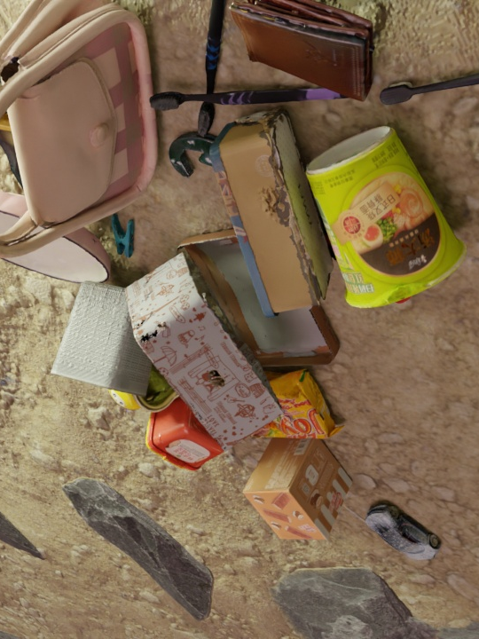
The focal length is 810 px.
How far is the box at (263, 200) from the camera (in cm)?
72.6
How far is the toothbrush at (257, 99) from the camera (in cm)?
70.1
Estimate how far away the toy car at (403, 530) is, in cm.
104.9
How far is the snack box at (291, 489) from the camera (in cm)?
102.1
